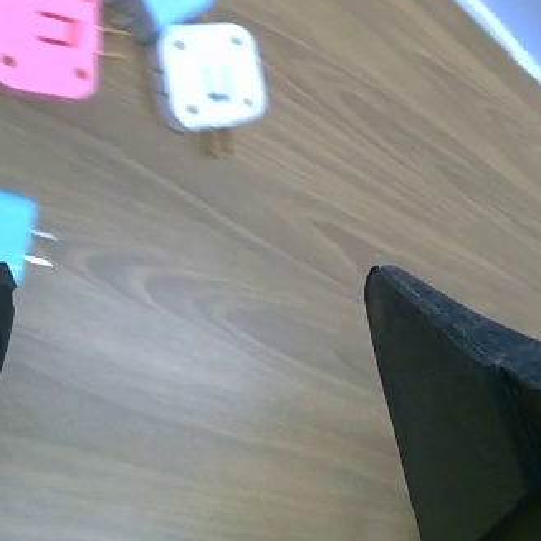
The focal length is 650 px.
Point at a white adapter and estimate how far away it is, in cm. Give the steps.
Location: (207, 73)
Opposite edges: (202, 23), (215, 128)
Apparent span = sqrt((215 - 202)**2 + (128 - 23)**2) = 106 px
Physical span ~ 5.9 cm
Distance = focal length * physical span / apparent span = 650 * 5.9 / 106 = 36.2 cm
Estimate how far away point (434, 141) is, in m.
0.50
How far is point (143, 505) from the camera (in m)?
0.34
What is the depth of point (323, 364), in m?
0.42
